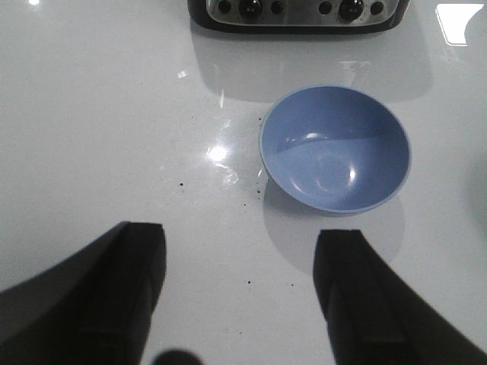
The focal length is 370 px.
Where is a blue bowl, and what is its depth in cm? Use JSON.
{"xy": [335, 147], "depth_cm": 39.5}
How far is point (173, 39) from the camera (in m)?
0.48
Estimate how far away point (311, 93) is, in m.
0.37
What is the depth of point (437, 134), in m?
0.41
